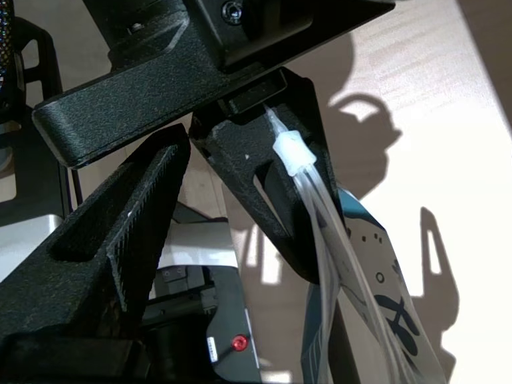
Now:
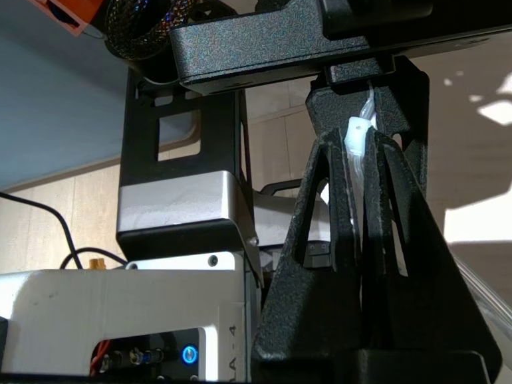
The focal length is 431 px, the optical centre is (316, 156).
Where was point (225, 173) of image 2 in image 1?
[51, 217]
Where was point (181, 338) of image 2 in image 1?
out of view
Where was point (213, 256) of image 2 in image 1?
hidden
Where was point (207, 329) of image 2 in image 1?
out of view
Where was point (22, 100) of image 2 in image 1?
out of view
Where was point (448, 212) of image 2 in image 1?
hidden
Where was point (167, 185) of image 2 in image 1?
out of view
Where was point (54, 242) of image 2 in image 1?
out of view
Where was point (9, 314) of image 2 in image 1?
out of view
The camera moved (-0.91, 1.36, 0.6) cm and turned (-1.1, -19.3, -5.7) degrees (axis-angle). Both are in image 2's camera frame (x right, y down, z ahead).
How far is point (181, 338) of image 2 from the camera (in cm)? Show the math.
Match in image 1: out of view, so can't triangulate
Estimated depth ≈ 44.2 cm
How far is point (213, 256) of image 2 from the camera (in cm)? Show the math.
Match in image 1: hidden, so can't triangulate
Estimated depth ≈ 44.0 cm
